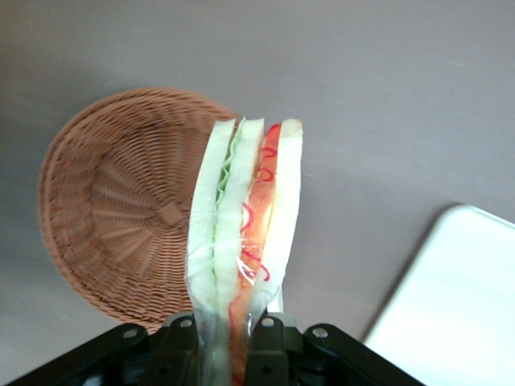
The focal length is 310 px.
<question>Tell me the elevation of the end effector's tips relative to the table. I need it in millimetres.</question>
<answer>around 242 millimeters</answer>
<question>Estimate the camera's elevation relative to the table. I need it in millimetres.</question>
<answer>around 388 millimeters</answer>
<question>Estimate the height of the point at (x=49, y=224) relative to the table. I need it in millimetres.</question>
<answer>around 50 millimeters</answer>
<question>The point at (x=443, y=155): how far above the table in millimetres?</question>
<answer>around 0 millimeters</answer>
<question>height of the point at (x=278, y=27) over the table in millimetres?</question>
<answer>around 0 millimeters</answer>
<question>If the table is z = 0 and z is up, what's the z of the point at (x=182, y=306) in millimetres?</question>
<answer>around 30 millimeters</answer>
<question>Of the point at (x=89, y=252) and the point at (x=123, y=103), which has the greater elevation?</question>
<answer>the point at (x=123, y=103)</answer>
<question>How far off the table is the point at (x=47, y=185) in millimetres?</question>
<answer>around 51 millimeters</answer>
